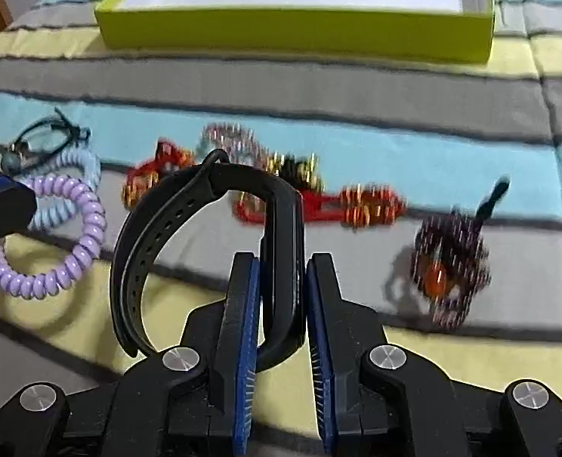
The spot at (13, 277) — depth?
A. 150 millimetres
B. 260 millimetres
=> A
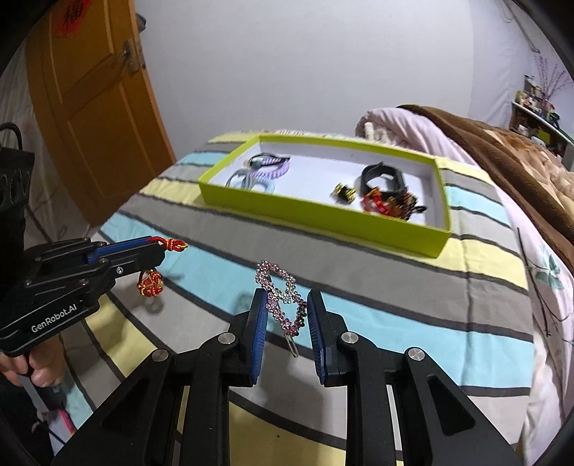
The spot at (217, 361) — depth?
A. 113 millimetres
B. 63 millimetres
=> B
